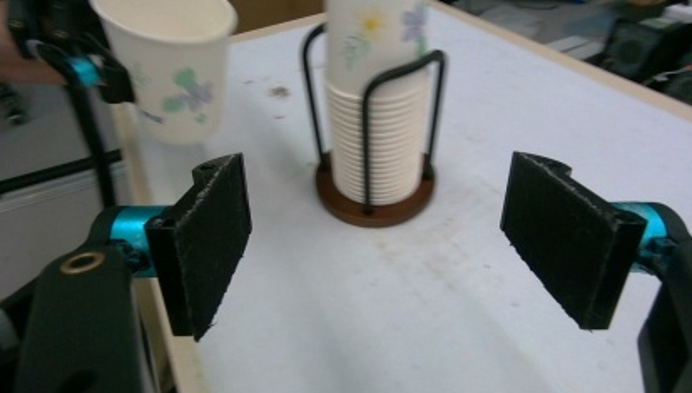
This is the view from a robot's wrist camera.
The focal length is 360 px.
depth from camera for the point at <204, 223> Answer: 0.080 metres.
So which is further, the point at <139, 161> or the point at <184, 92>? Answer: The point at <139, 161>.
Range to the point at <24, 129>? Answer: 1.623 metres.
